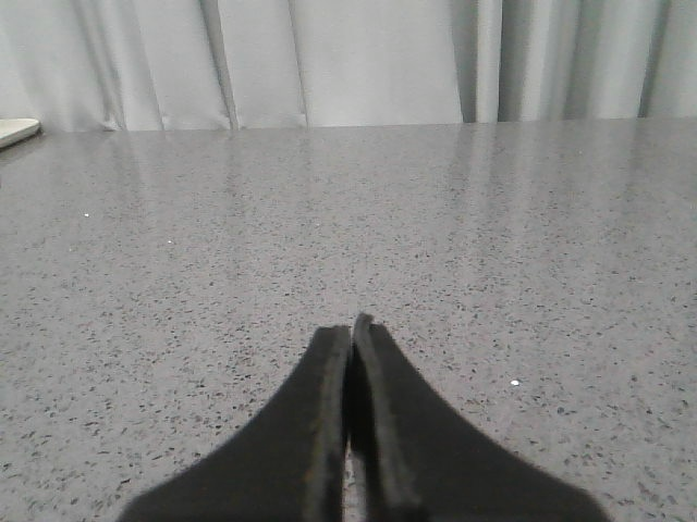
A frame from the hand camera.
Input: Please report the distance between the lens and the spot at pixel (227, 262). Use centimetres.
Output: 34.3 cm
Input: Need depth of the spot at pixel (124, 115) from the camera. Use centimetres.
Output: 69.0 cm
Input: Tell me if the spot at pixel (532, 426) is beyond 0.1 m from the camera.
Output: Yep
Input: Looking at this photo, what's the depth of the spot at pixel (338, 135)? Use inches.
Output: 25.0 in
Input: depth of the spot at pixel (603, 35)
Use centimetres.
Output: 65.0 cm
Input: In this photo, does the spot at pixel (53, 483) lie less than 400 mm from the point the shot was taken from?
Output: Yep
